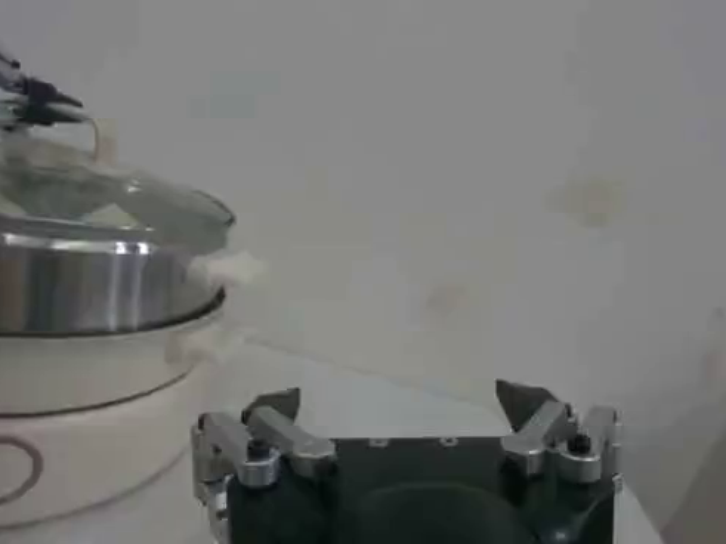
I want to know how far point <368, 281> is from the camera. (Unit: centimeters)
The depth is 65.4 cm.
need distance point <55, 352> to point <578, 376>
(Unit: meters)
Close to 0.584 m.
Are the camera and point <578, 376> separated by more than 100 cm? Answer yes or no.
no
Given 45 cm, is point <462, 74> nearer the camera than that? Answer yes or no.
no
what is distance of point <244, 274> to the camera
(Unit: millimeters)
Depth: 371 mm.
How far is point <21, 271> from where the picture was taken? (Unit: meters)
Around 0.285 m.
